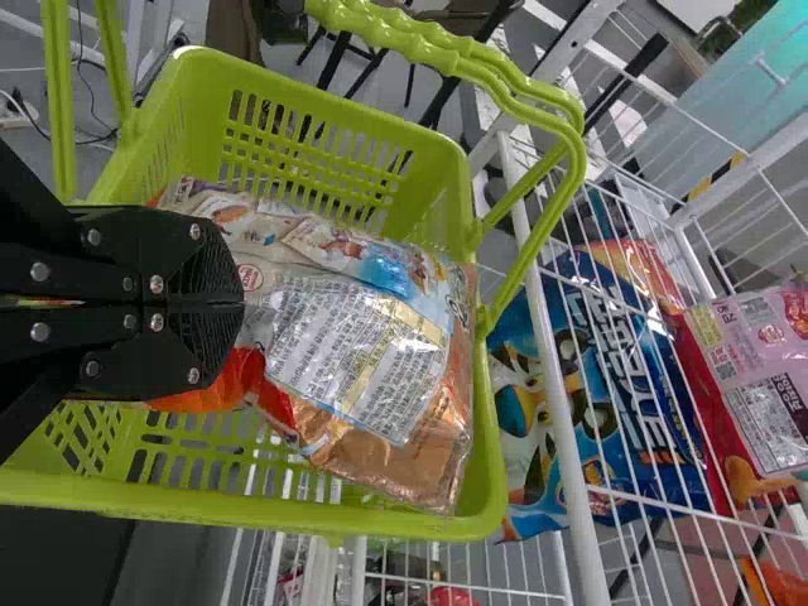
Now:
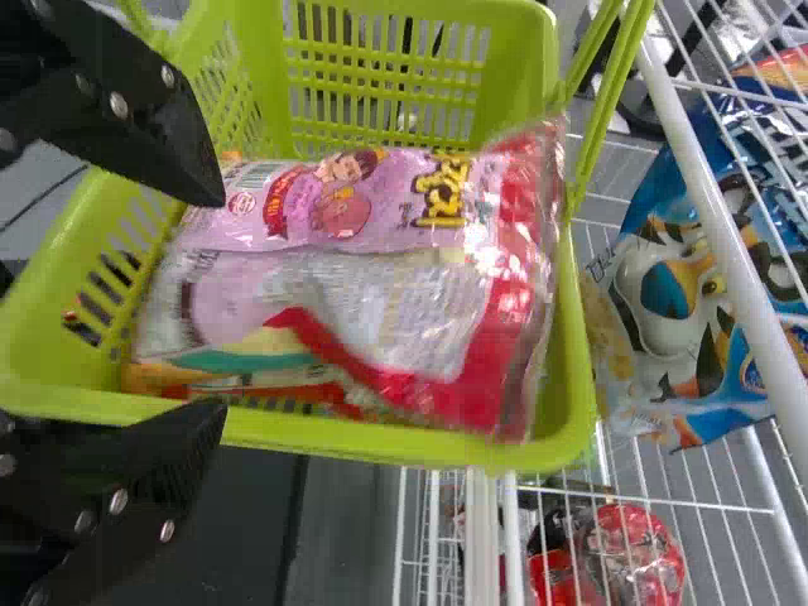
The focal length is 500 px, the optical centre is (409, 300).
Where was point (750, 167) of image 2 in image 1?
[581, 326]
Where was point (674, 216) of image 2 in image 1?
[525, 350]
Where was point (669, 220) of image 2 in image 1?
[520, 351]
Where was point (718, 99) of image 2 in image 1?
[567, 265]
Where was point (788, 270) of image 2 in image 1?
[592, 418]
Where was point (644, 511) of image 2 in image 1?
[467, 595]
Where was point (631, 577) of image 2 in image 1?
out of view
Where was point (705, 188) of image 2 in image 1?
[550, 375]
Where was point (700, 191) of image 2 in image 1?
[547, 376]
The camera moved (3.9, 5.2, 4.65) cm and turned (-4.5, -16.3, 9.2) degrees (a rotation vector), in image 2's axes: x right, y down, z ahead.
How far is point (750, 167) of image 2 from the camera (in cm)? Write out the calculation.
In image 1: (581, 326)
Lens distortion: small
Corrected for the turn = (581, 326) rotated by (4.5, 16.3, -9.2) degrees = (762, 243)
Disparity in y = 243 − 167 = 76 px
Pixels from centre = 243 − 300 = -57 px
Depth = (focal length × move down − pixels from centre × move ahead) / disparity = (500 × 5.2 − (-57) × 4.65) / 76 = (2600 − (-265.05)) / 76 = 2865.05 / 76 = 37.7 cm
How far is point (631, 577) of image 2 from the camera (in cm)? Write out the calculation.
In image 1: out of view, so can't triangulate
Depth ≈ 43.6 cm
